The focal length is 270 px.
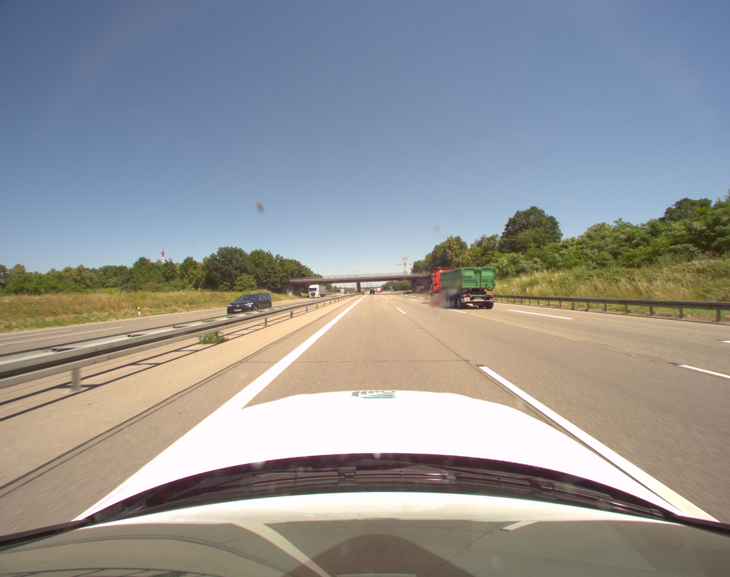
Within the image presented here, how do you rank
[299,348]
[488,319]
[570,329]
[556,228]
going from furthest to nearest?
[556,228], [488,319], [570,329], [299,348]

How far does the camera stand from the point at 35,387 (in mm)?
4643

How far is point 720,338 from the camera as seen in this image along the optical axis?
777 centimetres

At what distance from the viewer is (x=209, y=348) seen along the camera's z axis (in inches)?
301

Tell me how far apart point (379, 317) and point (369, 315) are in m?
1.78

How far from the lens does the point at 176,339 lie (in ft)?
20.4

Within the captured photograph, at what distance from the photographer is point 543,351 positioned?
646cm

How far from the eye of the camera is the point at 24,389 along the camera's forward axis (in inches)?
179

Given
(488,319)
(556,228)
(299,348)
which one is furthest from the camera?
(556,228)

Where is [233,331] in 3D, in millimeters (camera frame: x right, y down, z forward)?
(-5394, 1752, 10790)

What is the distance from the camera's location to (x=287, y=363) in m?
5.80

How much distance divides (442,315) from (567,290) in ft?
49.0

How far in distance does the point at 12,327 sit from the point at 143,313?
11.5m

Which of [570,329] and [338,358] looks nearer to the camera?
[338,358]

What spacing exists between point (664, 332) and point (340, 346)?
10559mm

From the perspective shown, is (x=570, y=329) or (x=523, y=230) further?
(x=523, y=230)

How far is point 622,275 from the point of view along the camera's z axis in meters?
19.5

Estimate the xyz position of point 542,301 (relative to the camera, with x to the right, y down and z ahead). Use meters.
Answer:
(15.22, 1.30, 24.16)

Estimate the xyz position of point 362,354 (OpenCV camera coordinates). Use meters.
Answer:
(-0.19, 1.58, 6.48)

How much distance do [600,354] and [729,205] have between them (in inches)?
1165

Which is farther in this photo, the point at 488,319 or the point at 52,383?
the point at 488,319

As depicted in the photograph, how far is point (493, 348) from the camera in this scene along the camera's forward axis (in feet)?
22.8

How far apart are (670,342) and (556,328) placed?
3.03m
